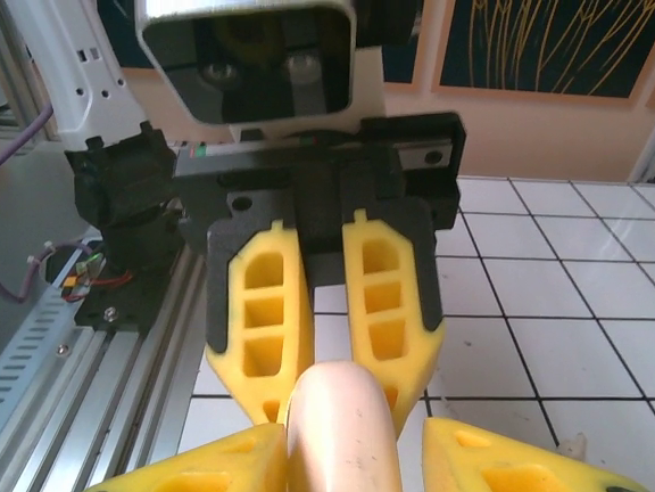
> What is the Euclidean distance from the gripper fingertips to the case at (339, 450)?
1.1 cm
